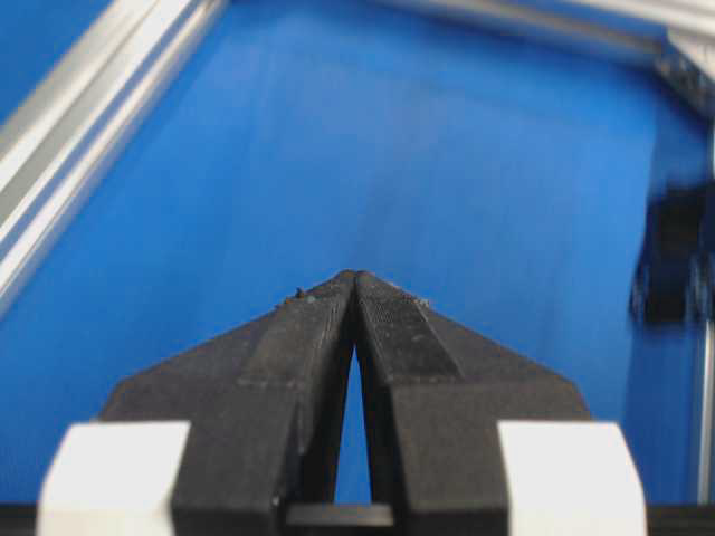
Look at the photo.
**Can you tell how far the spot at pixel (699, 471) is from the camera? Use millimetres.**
approximately 227mm

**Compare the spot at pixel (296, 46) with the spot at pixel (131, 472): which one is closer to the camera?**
the spot at pixel (131, 472)

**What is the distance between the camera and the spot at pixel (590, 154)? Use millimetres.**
approximately 311mm

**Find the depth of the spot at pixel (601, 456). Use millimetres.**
approximately 65mm

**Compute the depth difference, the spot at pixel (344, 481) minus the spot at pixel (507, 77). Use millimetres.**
approximately -116mm

